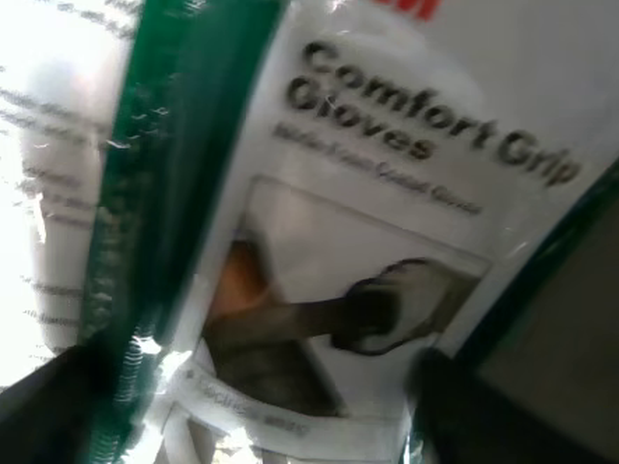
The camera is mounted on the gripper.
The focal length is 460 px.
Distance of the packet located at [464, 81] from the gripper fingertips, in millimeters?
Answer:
It measures 69 millimeters.
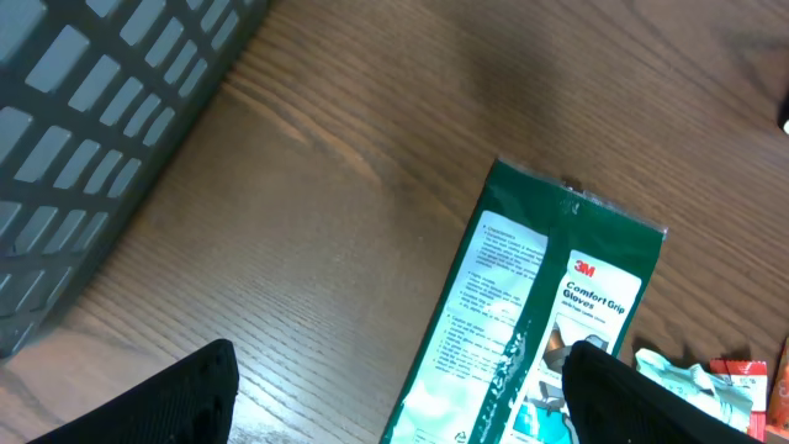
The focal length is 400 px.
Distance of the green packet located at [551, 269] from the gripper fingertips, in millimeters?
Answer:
It measures 220 millimeters.
